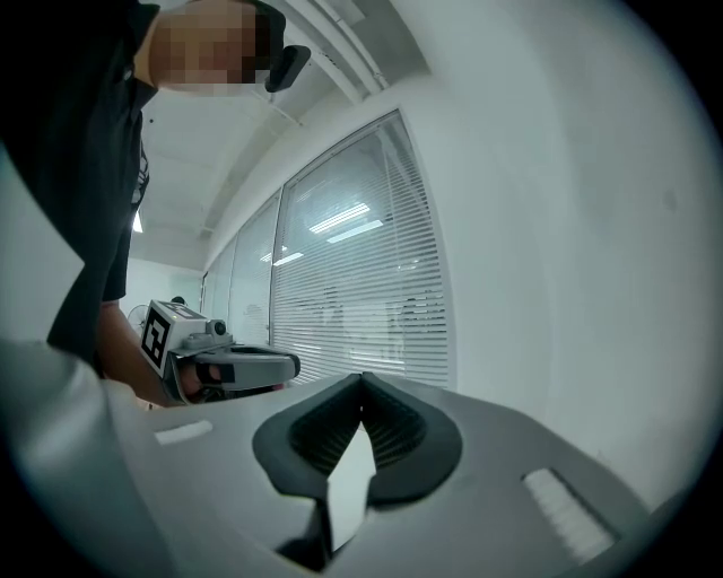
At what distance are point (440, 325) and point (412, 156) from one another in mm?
799

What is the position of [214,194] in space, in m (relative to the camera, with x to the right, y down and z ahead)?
(-3.267, -2.075, 2.812)

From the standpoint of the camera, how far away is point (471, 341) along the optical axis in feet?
1.561

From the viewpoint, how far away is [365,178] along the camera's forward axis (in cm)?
85.7

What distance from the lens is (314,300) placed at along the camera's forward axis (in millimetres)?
912

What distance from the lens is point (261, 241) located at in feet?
5.030

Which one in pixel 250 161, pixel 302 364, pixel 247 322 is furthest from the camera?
pixel 250 161

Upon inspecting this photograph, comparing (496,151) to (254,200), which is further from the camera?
(254,200)

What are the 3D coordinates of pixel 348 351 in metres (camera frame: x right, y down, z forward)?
(-0.056, 0.286, 0.735)

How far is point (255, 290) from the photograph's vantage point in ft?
4.633

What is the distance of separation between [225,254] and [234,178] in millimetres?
1622

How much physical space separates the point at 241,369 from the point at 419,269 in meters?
0.608

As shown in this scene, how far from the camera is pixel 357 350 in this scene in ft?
2.329

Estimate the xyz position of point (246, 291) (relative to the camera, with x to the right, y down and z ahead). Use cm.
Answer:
(-116.8, 4.0, 155.8)

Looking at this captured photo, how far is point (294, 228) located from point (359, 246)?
0.663m

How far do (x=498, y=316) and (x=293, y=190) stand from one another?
1656 mm

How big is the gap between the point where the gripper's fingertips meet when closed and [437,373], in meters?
0.546

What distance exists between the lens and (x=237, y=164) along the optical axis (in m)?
2.307

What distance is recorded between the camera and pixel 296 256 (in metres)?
1.081

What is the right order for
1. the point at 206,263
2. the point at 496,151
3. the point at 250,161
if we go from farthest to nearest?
the point at 206,263
the point at 250,161
the point at 496,151

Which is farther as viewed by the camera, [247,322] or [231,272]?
[231,272]

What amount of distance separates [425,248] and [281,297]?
95.8cm

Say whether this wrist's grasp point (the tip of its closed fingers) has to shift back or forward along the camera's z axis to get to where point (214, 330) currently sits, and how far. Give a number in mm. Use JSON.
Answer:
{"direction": "forward", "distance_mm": 58}

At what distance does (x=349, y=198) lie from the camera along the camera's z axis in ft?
2.937

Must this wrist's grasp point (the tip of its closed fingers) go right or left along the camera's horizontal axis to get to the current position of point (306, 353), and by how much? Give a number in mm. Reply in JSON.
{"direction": "left", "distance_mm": 294}

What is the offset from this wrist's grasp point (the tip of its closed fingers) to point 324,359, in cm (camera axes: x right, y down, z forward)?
(-17.4, 30.6, 70.0)

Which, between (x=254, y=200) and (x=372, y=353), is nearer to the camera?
(x=372, y=353)
